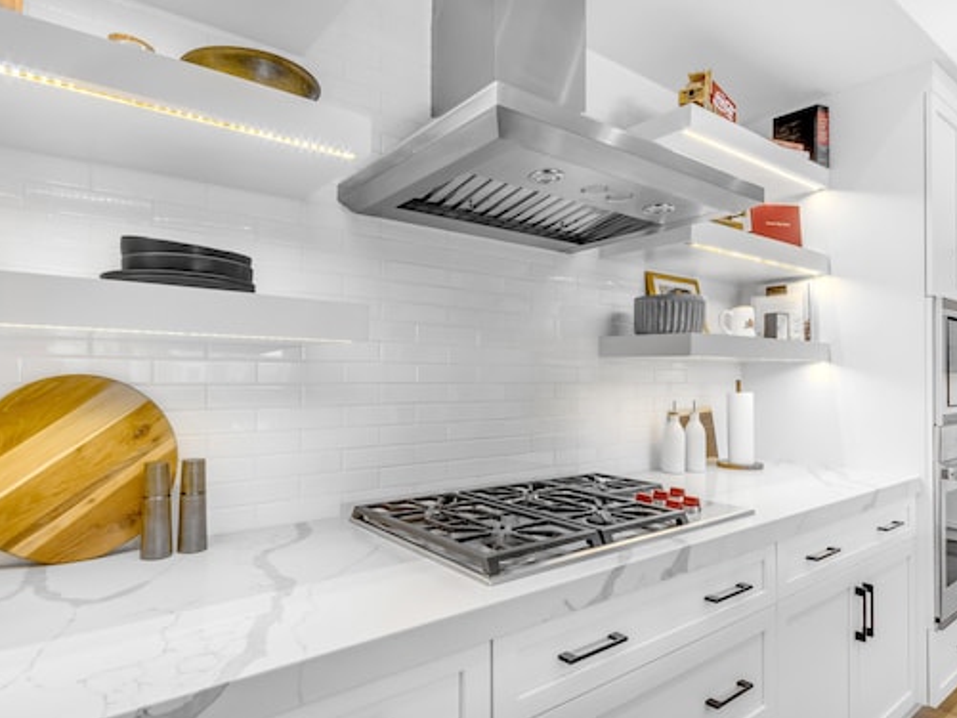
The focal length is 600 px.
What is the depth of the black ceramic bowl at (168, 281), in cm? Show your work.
Endpoints: (104, 272), (254, 286)
Actual size ≈ 27.5 cm
Apparent size = sqrt((254 - 104)^2 + (286 - 272)^2) = 151 px
Distance from the camera = focal length * actual size / apparent size = 600 * 27.5 / 151 = 109.3 cm
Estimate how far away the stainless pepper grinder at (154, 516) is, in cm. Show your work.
Endpoints: (156, 461), (156, 560)
Actual size ≈ 20.7 cm
Apparent size = 560 - 461 = 99 px
Distance from the camera = focal length * actual size / apparent size = 600 * 20.7 / 99 = 125.5 cm
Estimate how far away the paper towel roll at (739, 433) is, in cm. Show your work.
Endpoints: (740, 391), (741, 466)
Actual size ≈ 30.4 cm
Apparent size = sqrt((741 - 740)^2 + (466 - 391)^2) = 75 px
Distance from the camera = focal length * actual size / apparent size = 600 * 30.4 / 75 = 243.2 cm
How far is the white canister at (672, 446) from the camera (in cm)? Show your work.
Endpoints: (672, 410), (672, 474)
Actual size ≈ 24.5 cm
Apparent size = 474 - 410 = 64 px
Distance from the camera = focal length * actual size / apparent size = 600 * 24.5 / 64 = 229.7 cm
